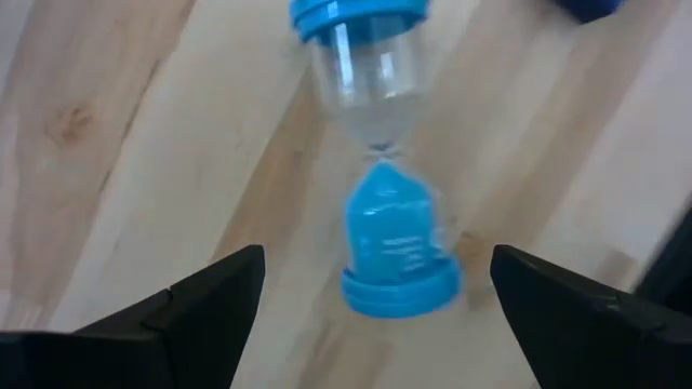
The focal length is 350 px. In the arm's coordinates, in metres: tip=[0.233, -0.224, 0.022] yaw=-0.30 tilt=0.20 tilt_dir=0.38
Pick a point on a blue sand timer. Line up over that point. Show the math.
Blue sand timer: pixel (388, 205)
Where the gripper would land: (381, 258)
Offset right in the picture ≈ 0.001 m
Offset up in the picture ≈ 0.018 m
Picture right, in the arm's axes = (cos(yaw), sin(yaw)) = (cos(-0.30), sin(-0.30)) = (0.955, -0.296)
Picture up, in the arm's axes = (-sin(yaw), cos(yaw)) = (0.296, 0.955)
Move = offset right × picture right + offset up × picture up = 0.001 × (0.955, -0.296) + 0.018 × (0.296, 0.955) = (0.006, 0.017) m
Goal = tip + move = (0.233, -0.224) + (0.006, 0.017) = (0.239, -0.207) m
Length of the move = √(0.006² + 0.017²) = 0.018 m
Lined up already (within 0.02 m)? 0.018 < 0.02, so yes
